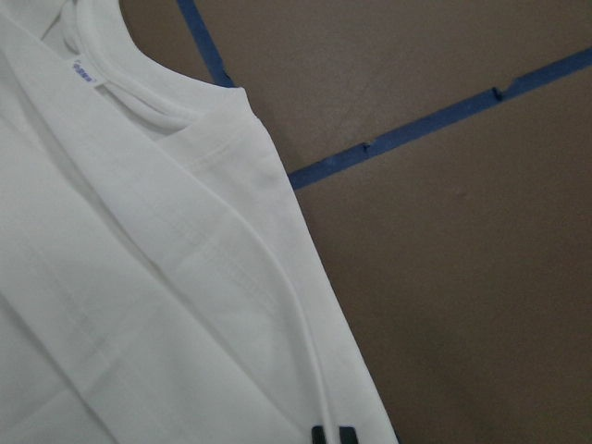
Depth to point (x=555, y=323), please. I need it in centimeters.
17.3
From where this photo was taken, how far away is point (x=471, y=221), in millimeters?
194
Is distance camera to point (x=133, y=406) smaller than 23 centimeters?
Yes.
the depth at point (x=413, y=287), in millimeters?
185
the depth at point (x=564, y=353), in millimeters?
168
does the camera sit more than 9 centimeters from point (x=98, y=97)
Yes.
